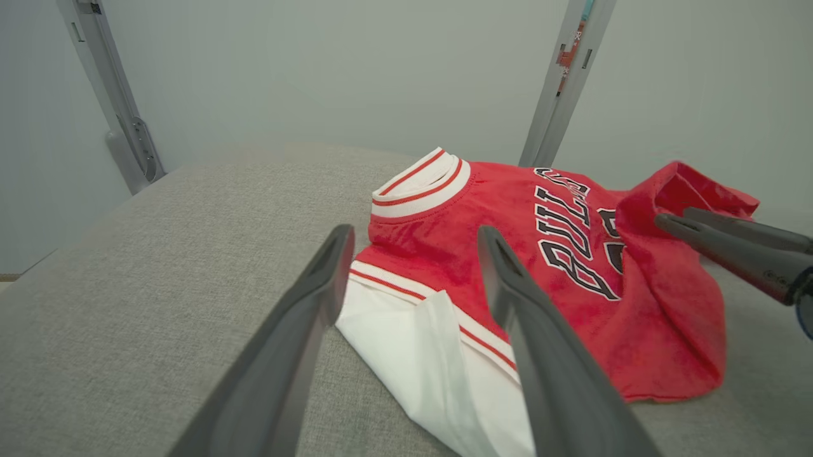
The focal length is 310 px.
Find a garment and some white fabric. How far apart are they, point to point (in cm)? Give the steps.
Garment: at (453, 370), depth ~ 15.7 cm
White fabric: at (458, 394), depth ~ 14.7 cm
Offset in the image plane ~ 0.7 cm
Depth offset = 15.7 - 14.7 = 1.0 cm
Straight-line distance = sqrt(offset in the image plane**2 + depth offset**2) = sqrt(0.7**2 + 1.0**2) = 1.2 cm
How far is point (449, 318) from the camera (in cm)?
17.5
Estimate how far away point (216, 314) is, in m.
0.20
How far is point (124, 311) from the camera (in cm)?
19.7
